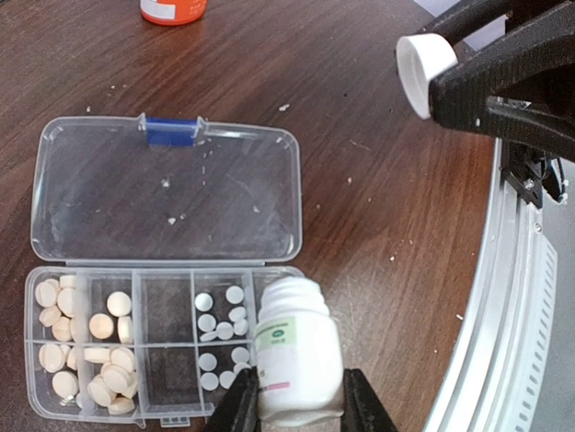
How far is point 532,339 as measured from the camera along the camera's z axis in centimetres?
19.5

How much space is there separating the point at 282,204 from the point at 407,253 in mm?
85

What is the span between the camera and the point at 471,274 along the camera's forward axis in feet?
0.65

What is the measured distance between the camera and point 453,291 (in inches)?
7.33

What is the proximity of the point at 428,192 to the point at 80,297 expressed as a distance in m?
0.22

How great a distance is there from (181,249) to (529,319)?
27.8 centimetres

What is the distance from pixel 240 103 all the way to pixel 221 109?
14 millimetres

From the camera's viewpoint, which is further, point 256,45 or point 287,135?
point 256,45

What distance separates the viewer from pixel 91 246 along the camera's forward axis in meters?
0.13

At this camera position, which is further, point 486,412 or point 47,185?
point 486,412

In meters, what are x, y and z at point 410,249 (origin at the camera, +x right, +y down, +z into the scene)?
(0.079, 0.021, 0.187)

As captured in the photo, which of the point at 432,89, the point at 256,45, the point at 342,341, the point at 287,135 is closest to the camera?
the point at 432,89

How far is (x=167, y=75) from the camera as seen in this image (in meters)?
0.18

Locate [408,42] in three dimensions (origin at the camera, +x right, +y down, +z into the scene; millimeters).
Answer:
(35, -52, 78)

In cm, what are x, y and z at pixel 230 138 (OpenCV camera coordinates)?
(-3.3, -4.5, 17.4)

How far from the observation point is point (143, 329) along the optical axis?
12.0cm

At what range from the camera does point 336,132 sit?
0.20m

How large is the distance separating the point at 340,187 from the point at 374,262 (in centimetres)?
4.9

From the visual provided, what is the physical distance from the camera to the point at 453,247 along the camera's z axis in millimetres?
200

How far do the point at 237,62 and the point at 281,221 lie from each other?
4.78 inches

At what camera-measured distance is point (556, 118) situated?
0.07 metres

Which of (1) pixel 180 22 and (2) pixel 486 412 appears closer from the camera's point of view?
(2) pixel 486 412

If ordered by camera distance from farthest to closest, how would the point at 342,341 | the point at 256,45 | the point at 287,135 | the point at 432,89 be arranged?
the point at 256,45
the point at 287,135
the point at 342,341
the point at 432,89
